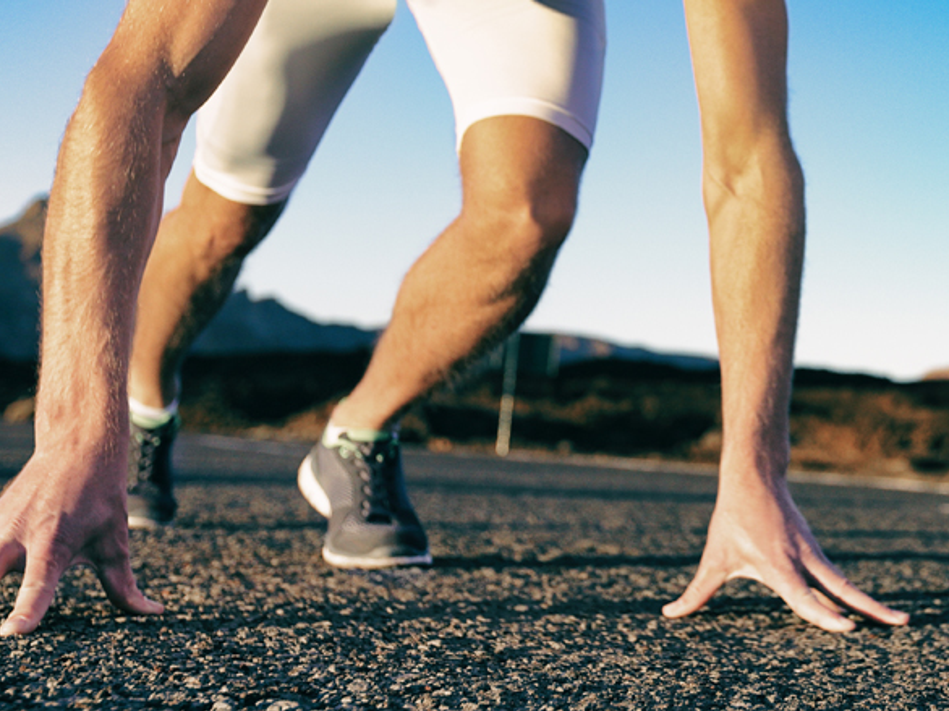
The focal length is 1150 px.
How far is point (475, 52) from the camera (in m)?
1.127
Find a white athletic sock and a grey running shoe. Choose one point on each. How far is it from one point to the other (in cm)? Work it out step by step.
White athletic sock: at (357, 434), depth ~ 114.7 cm
Grey running shoe: at (363, 504), depth ~ 110.6 cm
Difference in the image plane ~ 6.5 cm
Depth difference = 114.7 - 110.6 = 4.1 cm
Total distance = sqrt(difference in the image plane**2 + depth difference**2) = sqrt(6.5**2 + 4.1**2) = 7.7 cm
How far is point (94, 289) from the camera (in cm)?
77.8
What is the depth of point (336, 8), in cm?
117.3
